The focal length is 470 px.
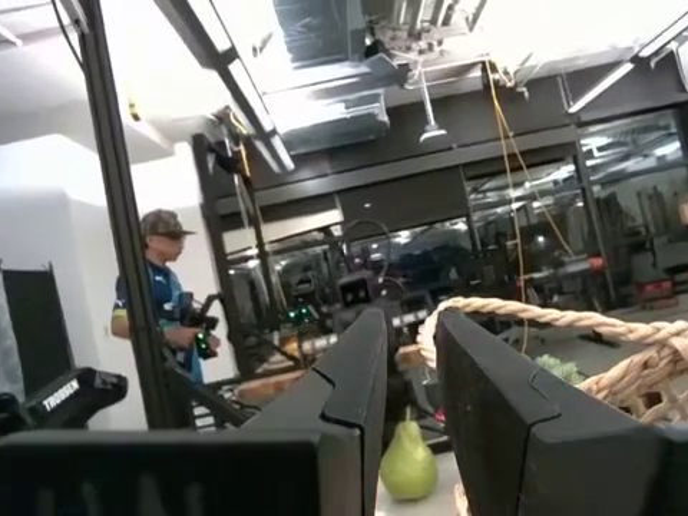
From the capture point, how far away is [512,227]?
442.7 cm

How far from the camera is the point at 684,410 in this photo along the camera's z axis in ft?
0.953

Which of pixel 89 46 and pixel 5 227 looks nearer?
pixel 89 46

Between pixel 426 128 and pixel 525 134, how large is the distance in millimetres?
993

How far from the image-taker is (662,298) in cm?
445.4

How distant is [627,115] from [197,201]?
13.829ft

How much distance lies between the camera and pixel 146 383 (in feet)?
2.489

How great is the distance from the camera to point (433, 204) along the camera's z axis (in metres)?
4.437

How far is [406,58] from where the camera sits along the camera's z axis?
3385mm

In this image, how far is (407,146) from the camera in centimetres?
446.5

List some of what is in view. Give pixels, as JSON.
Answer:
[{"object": "person", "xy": [162, 323]}]

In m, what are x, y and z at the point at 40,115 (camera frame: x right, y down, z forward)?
(-2.102, -0.993, 3.386)

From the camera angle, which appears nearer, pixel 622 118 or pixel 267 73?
pixel 267 73

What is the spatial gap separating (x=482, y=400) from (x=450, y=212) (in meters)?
4.492

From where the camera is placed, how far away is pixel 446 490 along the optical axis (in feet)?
1.978

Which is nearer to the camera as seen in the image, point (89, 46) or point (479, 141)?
point (89, 46)

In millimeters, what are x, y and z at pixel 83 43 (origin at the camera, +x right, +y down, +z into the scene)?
(-419, -346, 781)

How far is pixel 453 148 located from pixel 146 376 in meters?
4.150
